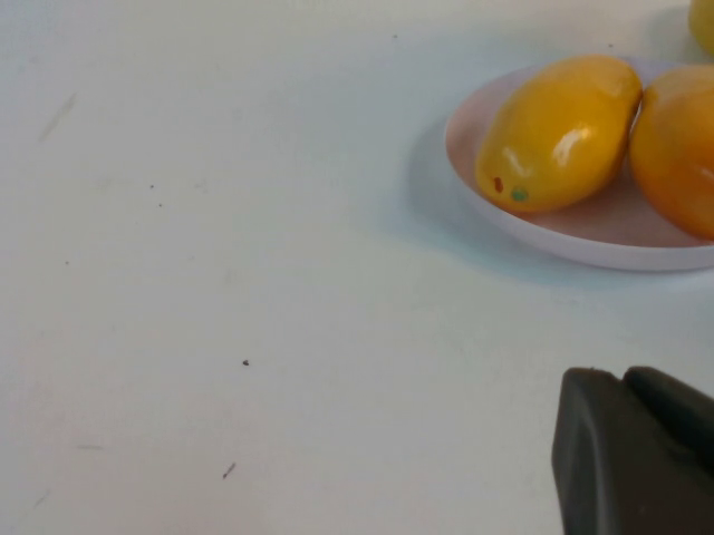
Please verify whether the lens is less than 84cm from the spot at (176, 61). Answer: yes
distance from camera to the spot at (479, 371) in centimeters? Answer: approx. 27cm
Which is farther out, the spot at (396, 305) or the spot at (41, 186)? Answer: the spot at (41, 186)
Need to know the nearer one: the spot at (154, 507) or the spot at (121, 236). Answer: the spot at (154, 507)
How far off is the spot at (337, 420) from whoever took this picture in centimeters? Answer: approx. 26cm
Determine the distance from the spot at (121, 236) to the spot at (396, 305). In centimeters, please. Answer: approx. 16cm
